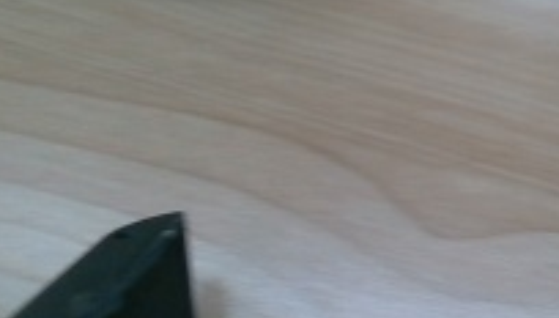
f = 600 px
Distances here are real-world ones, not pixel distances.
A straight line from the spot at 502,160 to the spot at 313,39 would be 2 inches long.
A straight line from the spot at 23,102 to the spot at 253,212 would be 2 inches long.
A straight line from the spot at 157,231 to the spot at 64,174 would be 2 inches long.
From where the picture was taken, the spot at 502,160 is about 5 inches away.
